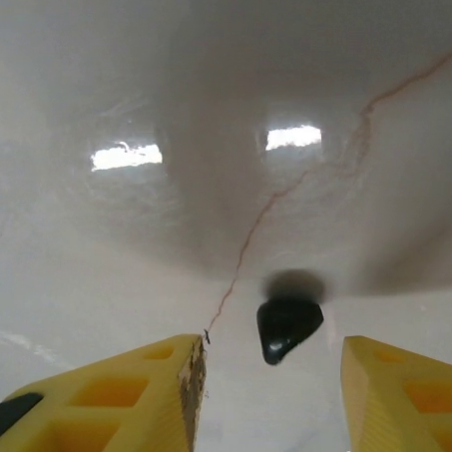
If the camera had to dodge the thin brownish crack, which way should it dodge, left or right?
left

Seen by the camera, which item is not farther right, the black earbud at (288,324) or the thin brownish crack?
the black earbud

